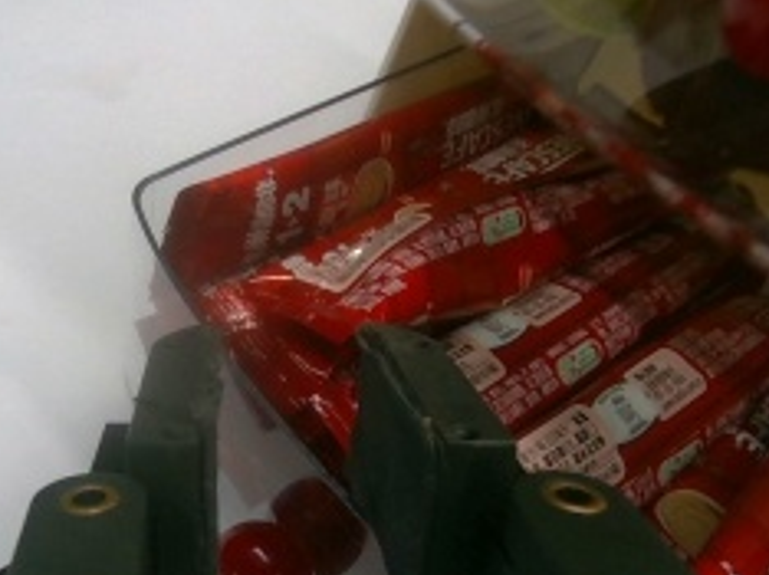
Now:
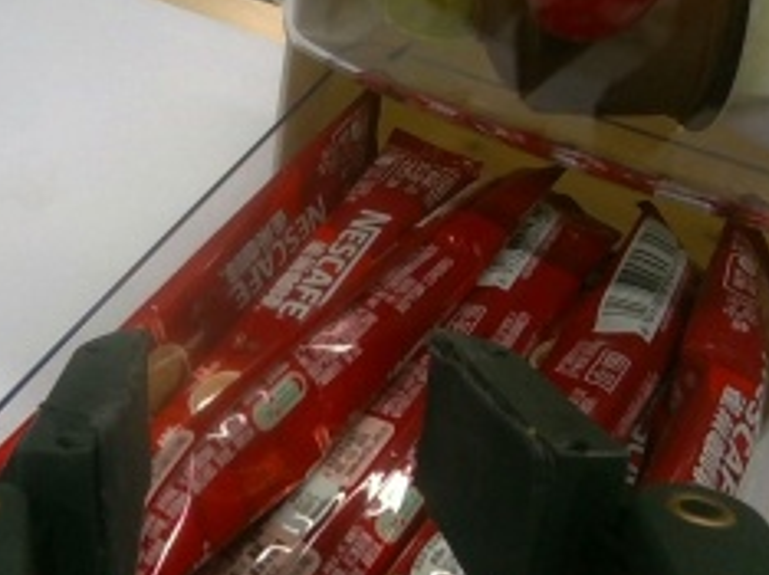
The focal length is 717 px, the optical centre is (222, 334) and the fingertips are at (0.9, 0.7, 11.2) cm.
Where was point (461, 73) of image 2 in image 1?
[603, 81]
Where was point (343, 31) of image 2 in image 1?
out of view
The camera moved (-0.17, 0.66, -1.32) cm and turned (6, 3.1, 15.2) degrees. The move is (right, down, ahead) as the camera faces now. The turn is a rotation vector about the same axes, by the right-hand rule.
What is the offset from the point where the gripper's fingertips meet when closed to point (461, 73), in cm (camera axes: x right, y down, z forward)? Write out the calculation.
In image 1: (603, 81)
Lens distortion: small
Without the rotation = (603, 81) rotated by (-6, -3.1, -15.2) degrees = (478, 87)
Disparity in x = 478 - 461 = 17 px
Pixels from centre = 478 - 222 = 256 px
Depth = (focal length * move right - pixels from centre * move ahead) / disparity = (717 * (-0.17) - 256 * (-1.32)) / 17 = (-121.89 - (-337.92)) / 17 = 216.03 / 17 = 12.7 cm
Right of the camera = (x - centre x) * depth / focal length = (461 - 222) * 12.7 / 717 = 4.2 cm
Down from the camera = (y - centre y) * depth / focal length = (73 - 334) * 12.7 / 717 = -4.6 cm
From the fingertips = (right, down, depth) - fingertips = (4.2, -4.6, 12.7) - (0.9, 0.7, 11.2) = (3.3, -5.3, 1.5) cm
Between the fingers? no
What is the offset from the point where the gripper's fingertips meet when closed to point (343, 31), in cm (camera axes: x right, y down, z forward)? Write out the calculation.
In image 1: out of view, so can't triangulate
Depth by eye: about 14.1 cm
Right of the camera = (x - centre x) * depth / focal length = (343 - 222) * 14.1 / 717 = 2.4 cm
Down from the camera = (y - centre y) * depth / focal length = (31 - 334) * 14.1 / 717 = -6.0 cm
From the fingertips = (right, down, depth) - fingertips = (2.4, -6.0, 14.1) - (0.9, 0.7, 11.2) = (1.5, -6.7, 2.9) cm
Between the fingers? no
